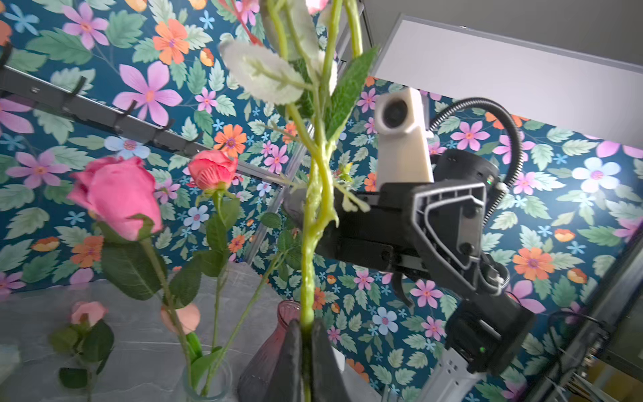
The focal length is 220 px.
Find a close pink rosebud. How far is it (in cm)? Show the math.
Location: (213, 168)
Endpoints: (202, 189), (220, 150)
Size in pixels = sqrt((220 - 202)^2 + (189 - 150)^2) = 43 px
Physical size ≈ 4.1 cm
Distance = focal length * physical size / size in pixels = 220 * 4.1 / 43 = 21.0 cm
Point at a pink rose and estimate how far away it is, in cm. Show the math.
Location: (115, 190)
Endpoints: (106, 157), (118, 234)
Size in pixels = sqrt((118 - 106)^2 + (234 - 157)^2) = 78 px
Physical size ≈ 5.2 cm
Distance = focal length * physical size / size in pixels = 220 * 5.2 / 78 = 14.7 cm
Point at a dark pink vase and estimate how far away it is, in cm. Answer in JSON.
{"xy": [255, 377], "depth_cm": 51.2}
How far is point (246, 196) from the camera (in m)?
0.90
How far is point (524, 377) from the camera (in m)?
0.65
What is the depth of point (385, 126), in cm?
19.6
